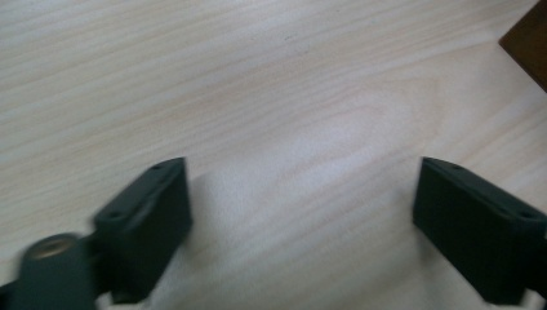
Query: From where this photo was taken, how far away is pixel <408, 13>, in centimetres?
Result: 13.6
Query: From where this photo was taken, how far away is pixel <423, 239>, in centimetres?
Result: 9.9
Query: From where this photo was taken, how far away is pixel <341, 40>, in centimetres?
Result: 13.1
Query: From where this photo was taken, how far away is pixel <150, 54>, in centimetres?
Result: 12.9
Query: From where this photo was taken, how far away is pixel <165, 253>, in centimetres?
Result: 7.1
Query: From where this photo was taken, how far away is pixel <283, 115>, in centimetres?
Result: 11.7
